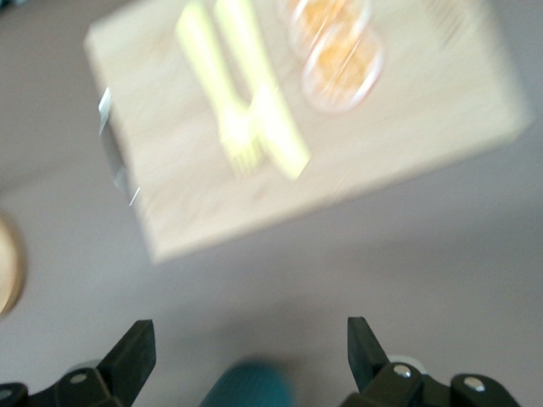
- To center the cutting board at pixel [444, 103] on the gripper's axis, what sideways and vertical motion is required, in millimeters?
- right by 144 mm / up by 127 mm
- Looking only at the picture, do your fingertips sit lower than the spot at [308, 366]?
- no
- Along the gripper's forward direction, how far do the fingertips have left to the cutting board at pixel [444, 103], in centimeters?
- roughly 10.2 cm
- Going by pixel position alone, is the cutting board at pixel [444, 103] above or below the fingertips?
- above
